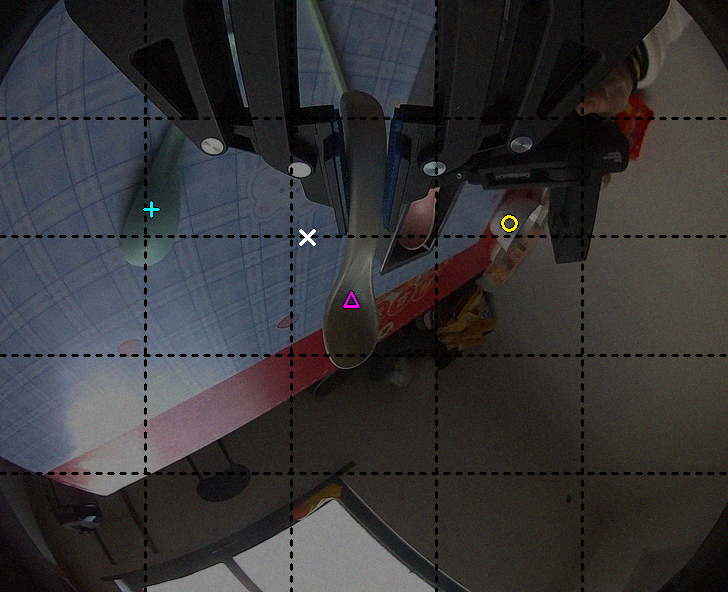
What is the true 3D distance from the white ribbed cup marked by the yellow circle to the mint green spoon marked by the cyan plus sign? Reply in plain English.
The distance separating the white ribbed cup marked by the yellow circle and the mint green spoon marked by the cyan plus sign is roughly 61.2 cm.
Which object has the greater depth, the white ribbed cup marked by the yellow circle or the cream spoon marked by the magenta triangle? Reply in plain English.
Of the white ribbed cup marked by the yellow circle and the cream spoon marked by the magenta triangle, the camera is farther from the white ribbed cup.
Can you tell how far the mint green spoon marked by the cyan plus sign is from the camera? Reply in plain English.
The mint green spoon marked by the cyan plus sign is at a depth of 11.2 cm.
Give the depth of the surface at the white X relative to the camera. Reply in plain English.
In this image, the depth of the surface at the white X is roughly 24.4 cm.
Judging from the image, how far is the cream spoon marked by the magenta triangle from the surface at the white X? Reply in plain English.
Taking depth into account, the cream spoon marked by the magenta triangle and the surface at the white X are 12.1 cm apart.
